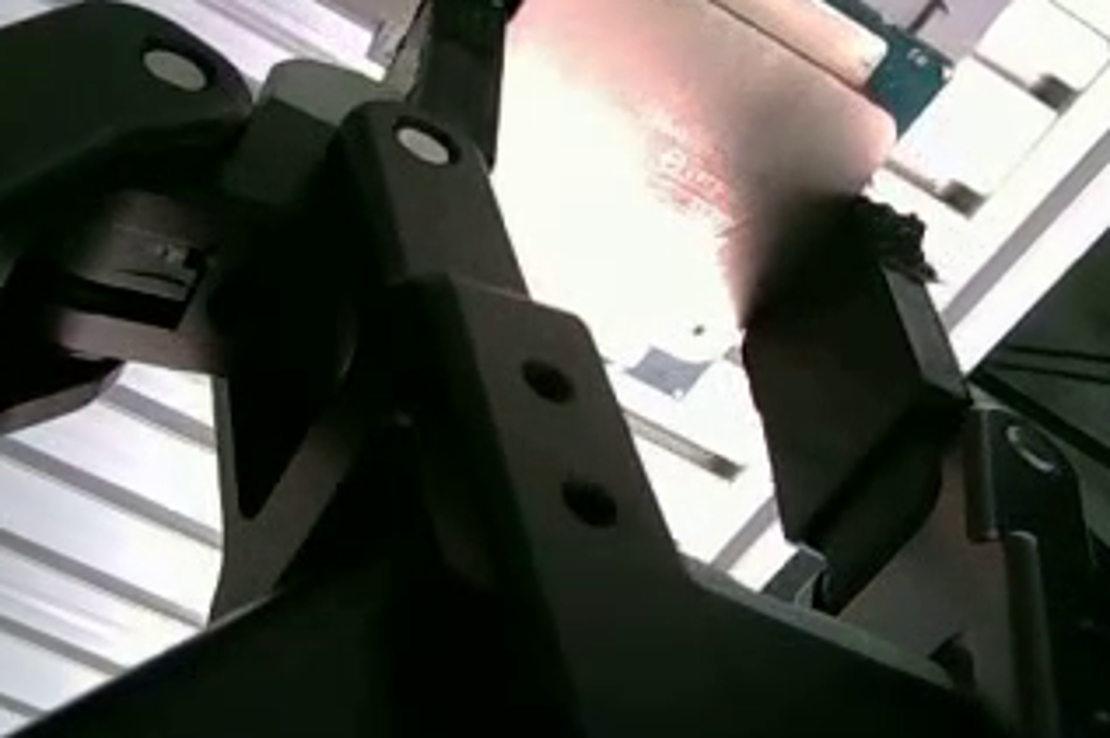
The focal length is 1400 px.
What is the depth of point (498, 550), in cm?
7.4
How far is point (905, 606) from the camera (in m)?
0.110
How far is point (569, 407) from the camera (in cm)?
8.4
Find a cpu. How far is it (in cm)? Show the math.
Pixel: (674, 120)
Edges: (507, 25), (796, 222)
Size in pixels = sqrt((796 - 507)^2 + (222 - 25)^2) = 350 px
True size ≈ 3.8 cm
Depth = focal length * true size / size in pixels = 1400 * 3.8 / 350 = 15.2 cm
